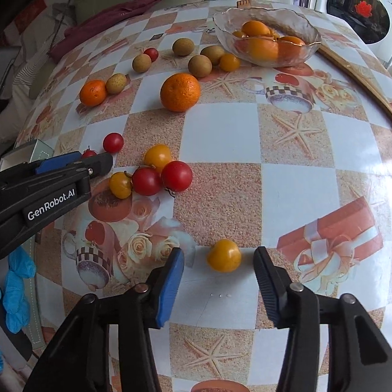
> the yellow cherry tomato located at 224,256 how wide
0.021 metres.
